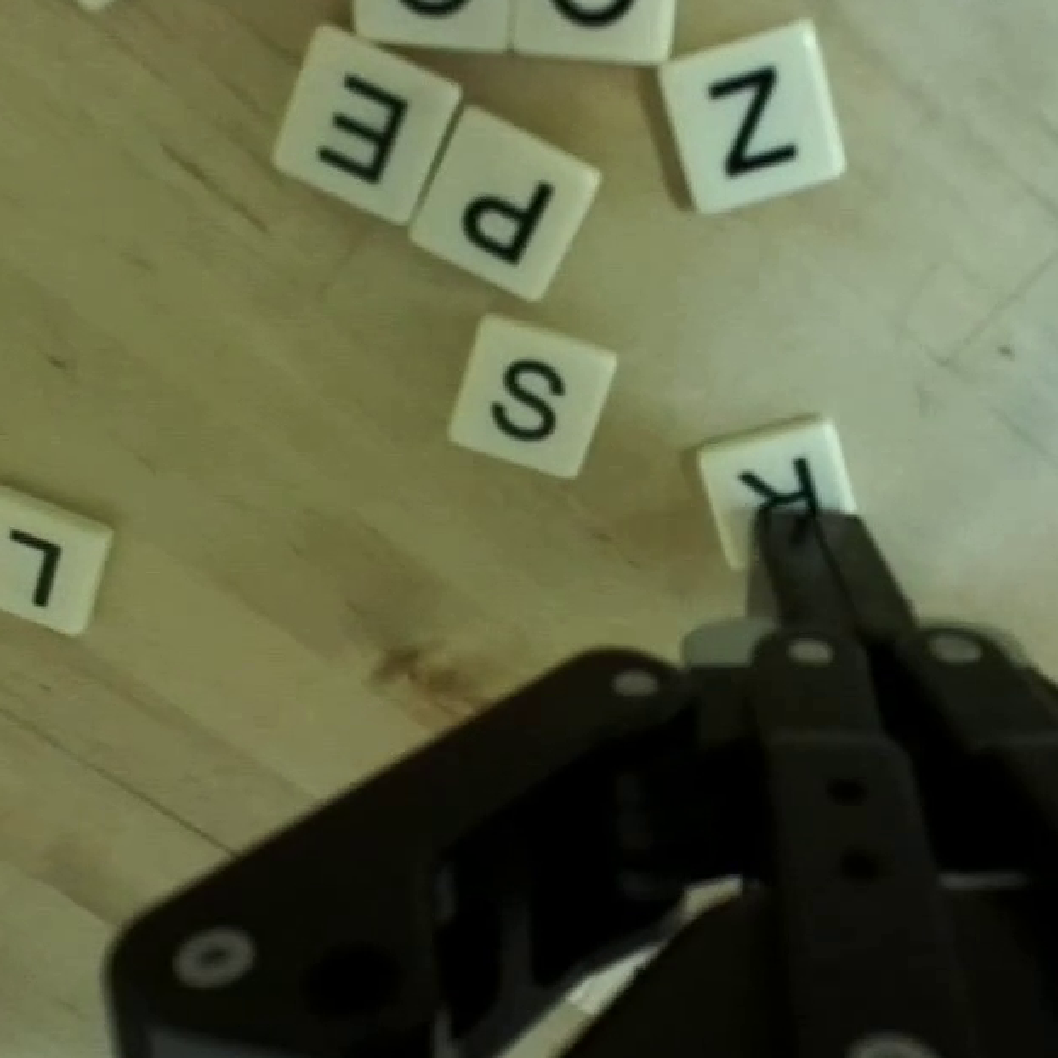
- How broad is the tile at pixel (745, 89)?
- Approx. 1.9 cm.
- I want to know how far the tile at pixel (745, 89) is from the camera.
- Approx. 14.8 cm.
